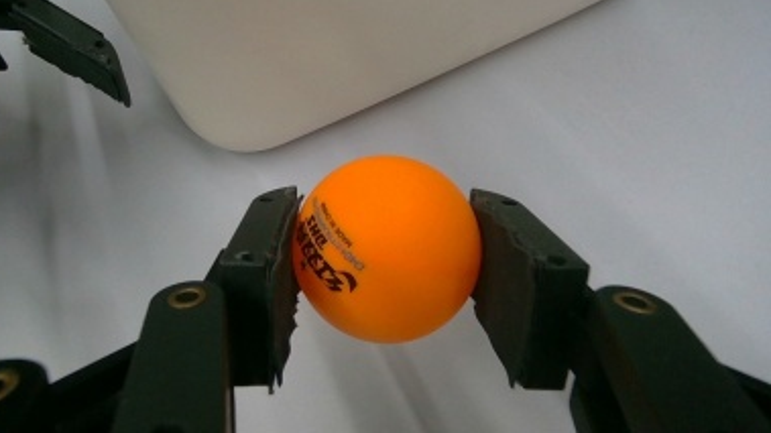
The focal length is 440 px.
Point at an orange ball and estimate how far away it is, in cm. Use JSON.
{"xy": [385, 244], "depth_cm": 6.6}
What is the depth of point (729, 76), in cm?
19.5
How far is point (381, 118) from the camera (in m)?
0.20
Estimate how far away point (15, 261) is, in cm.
18.2
